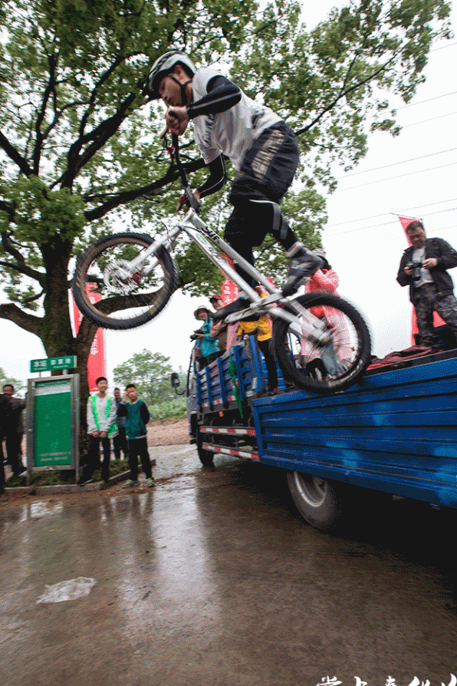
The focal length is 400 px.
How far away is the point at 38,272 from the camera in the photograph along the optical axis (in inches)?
400

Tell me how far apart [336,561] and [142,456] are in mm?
5208

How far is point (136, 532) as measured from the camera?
4.14m

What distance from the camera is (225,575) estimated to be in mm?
2752

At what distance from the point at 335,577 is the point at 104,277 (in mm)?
2537

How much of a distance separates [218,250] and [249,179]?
0.58 meters

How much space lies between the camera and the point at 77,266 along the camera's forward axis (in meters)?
2.84

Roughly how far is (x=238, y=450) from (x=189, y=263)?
19.5ft

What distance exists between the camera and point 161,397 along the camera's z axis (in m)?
38.9

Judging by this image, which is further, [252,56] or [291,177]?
[252,56]

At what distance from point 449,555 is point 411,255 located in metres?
3.22

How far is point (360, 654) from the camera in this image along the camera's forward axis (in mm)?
1761

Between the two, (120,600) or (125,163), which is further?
(125,163)

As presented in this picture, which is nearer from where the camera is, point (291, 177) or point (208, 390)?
point (291, 177)

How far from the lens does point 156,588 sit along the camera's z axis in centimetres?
267

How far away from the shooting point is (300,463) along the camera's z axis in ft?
11.1

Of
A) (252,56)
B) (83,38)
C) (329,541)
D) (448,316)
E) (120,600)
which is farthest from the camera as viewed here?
(252,56)

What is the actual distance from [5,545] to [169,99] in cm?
458

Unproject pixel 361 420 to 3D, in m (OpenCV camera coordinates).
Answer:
(0.86, 0.50, 2.57)

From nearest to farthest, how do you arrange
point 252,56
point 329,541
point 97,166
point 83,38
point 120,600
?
point 120,600 < point 329,541 < point 83,38 < point 252,56 < point 97,166

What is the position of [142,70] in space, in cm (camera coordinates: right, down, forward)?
(-162, -511, 767)

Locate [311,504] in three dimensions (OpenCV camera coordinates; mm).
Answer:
(750, 1454, 3584)

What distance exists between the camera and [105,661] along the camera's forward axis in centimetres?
192
